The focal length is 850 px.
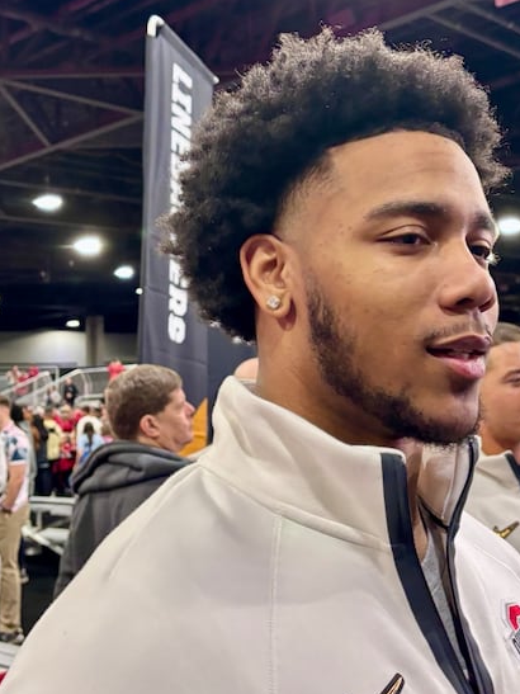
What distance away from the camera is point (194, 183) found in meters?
1.23

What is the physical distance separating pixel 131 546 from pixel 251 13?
846cm

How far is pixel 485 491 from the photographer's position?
244cm

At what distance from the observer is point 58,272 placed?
20783 millimetres

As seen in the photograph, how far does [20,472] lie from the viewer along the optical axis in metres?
6.77

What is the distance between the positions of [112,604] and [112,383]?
2.64 metres

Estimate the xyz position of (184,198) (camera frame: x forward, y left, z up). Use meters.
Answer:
(1.25, 0.11, 0.22)

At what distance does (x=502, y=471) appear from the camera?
2475mm

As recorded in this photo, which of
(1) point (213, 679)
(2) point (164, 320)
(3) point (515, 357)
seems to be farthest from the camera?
(2) point (164, 320)

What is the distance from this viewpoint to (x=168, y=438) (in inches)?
130

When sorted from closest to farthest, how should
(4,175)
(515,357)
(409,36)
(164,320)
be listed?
(515,357)
(164,320)
(409,36)
(4,175)

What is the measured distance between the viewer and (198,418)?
14.6 ft

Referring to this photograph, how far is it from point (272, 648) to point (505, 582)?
0.49 meters

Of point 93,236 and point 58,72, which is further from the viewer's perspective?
point 93,236

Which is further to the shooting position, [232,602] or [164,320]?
[164,320]

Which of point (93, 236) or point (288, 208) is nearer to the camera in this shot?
point (288, 208)

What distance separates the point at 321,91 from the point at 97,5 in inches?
320

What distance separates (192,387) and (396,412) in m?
2.87

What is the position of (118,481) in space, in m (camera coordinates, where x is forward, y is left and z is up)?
(2.84, 0.45, -0.42)

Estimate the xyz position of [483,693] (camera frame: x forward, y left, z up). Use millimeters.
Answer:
(889, -227, -345)

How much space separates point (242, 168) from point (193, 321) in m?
2.58

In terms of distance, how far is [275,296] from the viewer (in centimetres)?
101

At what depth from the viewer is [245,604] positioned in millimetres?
779
